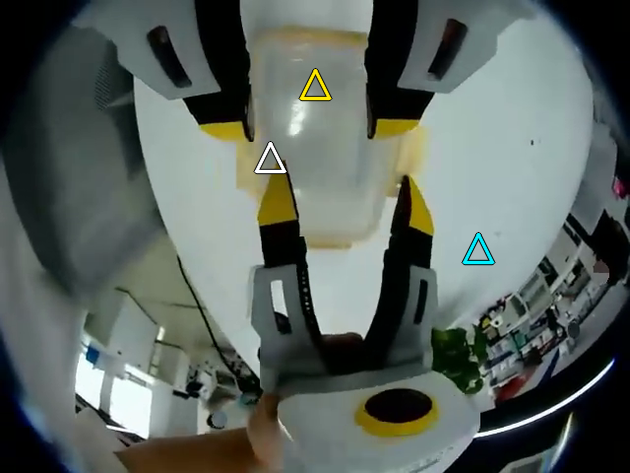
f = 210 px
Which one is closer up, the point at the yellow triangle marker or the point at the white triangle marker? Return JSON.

{"answer": "point at the yellow triangle marker"}

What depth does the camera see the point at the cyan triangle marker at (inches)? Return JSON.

{"answer_in": 12.9}

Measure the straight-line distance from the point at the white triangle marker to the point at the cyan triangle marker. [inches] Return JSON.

{"answer_in": 16.7}

